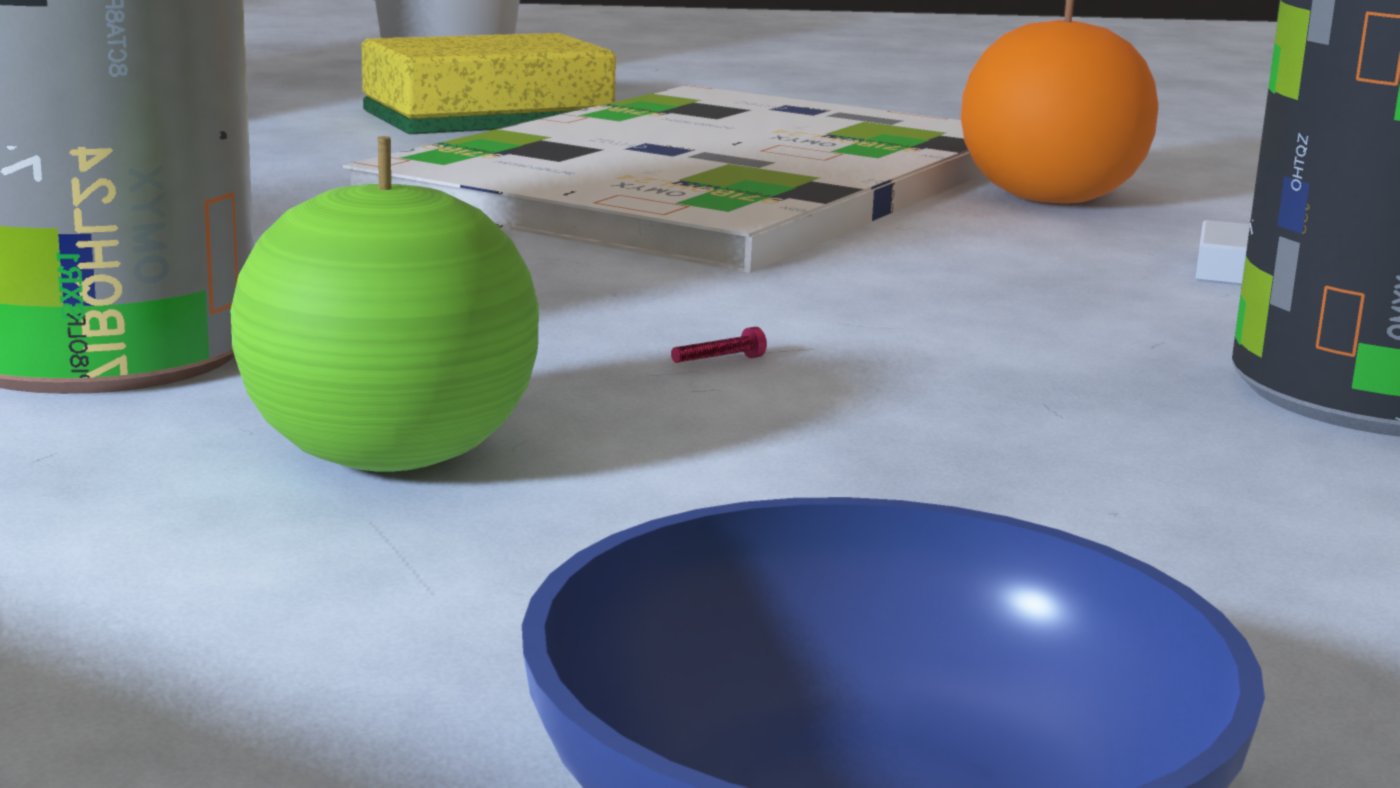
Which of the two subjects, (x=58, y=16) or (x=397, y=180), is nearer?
(x=58, y=16)

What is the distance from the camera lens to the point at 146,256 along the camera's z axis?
40.0cm

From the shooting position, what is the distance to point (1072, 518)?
359 mm

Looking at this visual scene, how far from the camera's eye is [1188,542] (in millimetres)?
349

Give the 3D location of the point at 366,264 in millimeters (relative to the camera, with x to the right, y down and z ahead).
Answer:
(-62, -24, 340)

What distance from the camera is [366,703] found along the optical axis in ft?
0.909

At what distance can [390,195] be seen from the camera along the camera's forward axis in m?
0.354

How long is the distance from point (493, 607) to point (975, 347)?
7.64 inches

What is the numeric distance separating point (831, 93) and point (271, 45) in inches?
11.39

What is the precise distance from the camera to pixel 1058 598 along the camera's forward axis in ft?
0.898

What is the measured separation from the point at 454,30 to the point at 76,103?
436mm

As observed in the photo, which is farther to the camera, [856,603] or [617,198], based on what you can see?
[617,198]

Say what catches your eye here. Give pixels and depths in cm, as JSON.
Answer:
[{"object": "sponge", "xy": [482, 80], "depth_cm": 71.6}]

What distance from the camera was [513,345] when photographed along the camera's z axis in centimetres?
35.4

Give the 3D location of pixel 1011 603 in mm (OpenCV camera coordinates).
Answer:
(47, 32, 278)

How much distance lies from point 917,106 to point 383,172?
496mm

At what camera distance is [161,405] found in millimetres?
402

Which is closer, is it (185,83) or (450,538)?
(450,538)
